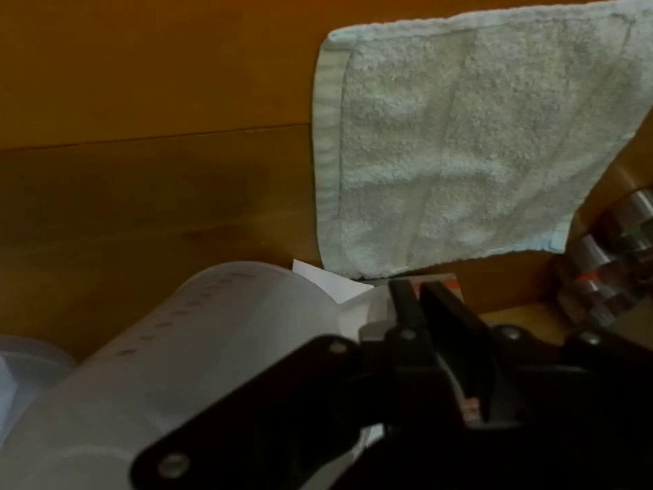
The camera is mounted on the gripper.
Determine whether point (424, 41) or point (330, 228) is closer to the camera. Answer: point (424, 41)
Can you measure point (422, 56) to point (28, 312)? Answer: ~30.5 centimeters
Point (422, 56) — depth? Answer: ~24.9 centimeters
